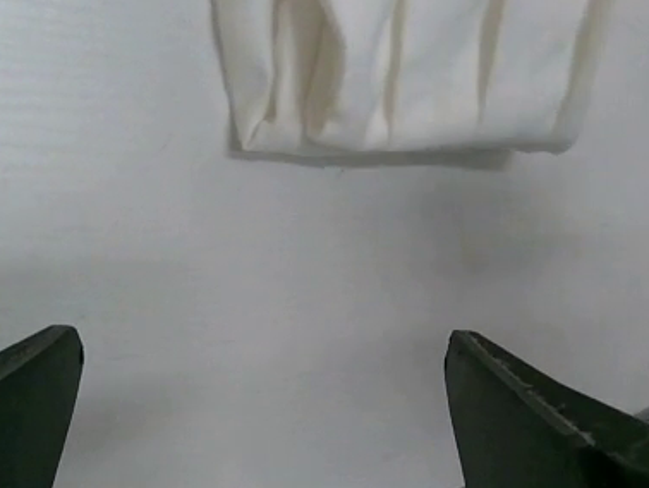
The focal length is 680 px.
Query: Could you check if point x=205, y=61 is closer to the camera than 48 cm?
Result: Yes
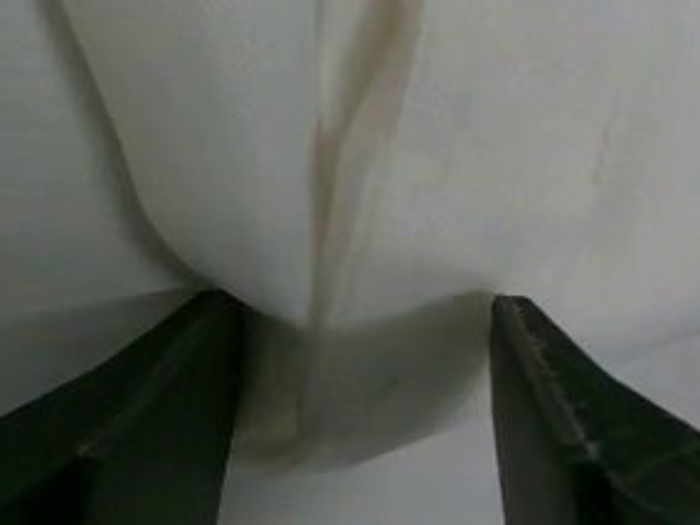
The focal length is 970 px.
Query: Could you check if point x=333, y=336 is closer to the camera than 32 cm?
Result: Yes
